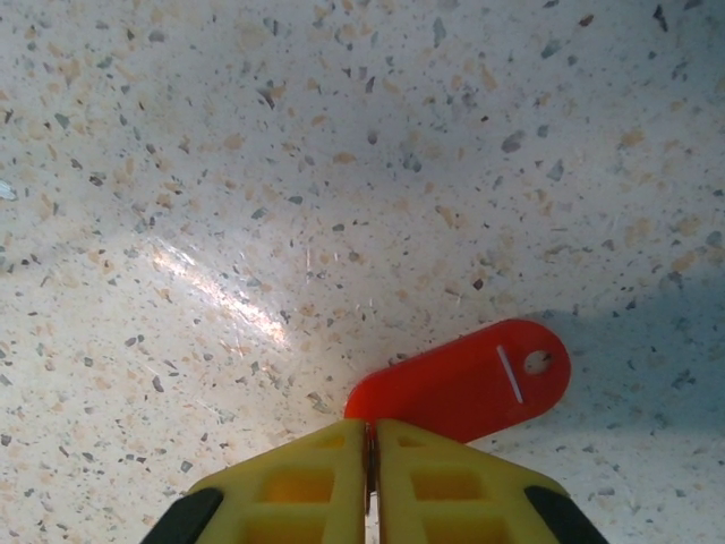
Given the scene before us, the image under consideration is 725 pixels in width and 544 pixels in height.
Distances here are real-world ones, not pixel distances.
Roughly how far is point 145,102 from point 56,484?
99mm

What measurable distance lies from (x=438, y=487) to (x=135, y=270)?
0.074m

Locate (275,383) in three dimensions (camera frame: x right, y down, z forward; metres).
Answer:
(-0.020, 0.024, 0.099)

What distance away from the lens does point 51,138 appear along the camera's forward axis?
0.288ft

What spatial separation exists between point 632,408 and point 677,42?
0.232 ft

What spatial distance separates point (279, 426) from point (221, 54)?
7.9cm

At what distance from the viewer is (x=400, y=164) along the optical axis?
8.4 cm

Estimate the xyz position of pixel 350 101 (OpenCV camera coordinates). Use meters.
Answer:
(-0.002, -0.032, 0.081)

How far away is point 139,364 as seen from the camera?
10.1cm

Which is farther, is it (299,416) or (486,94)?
(299,416)

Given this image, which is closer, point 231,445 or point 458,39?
point 458,39

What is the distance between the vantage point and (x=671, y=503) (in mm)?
100

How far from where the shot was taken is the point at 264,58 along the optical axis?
0.080m

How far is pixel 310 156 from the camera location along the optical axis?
8.5 centimetres

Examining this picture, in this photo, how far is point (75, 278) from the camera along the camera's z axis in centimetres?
9.6

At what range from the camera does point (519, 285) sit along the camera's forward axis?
88mm

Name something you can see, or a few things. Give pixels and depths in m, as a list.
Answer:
- key (470,384): 0.091 m
- worktop (340,170): 0.085 m
